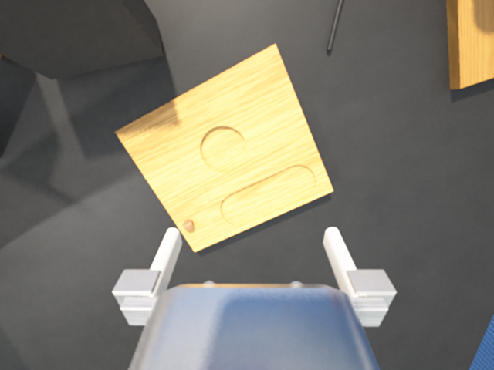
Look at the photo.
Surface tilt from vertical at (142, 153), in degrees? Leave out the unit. 90
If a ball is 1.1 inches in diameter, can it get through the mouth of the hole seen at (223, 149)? yes
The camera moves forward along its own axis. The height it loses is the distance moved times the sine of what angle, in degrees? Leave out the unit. 72
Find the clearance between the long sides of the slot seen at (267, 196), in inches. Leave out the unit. 1.7
